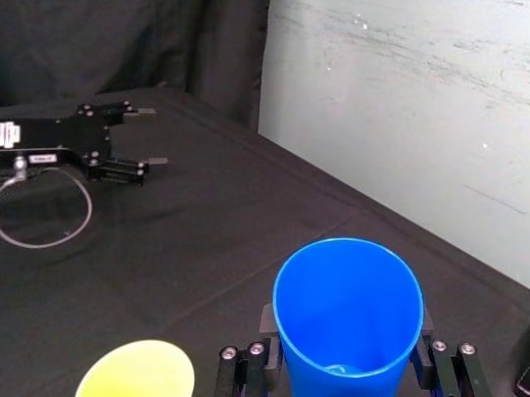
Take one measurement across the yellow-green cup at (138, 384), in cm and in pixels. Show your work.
Physical span ≈ 6.3 cm
Edges: (80, 384), (193, 384)
Span in pixels = 193 - 80 = 113 px
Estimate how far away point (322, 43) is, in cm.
91.5
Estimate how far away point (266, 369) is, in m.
0.148
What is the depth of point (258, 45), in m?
0.894
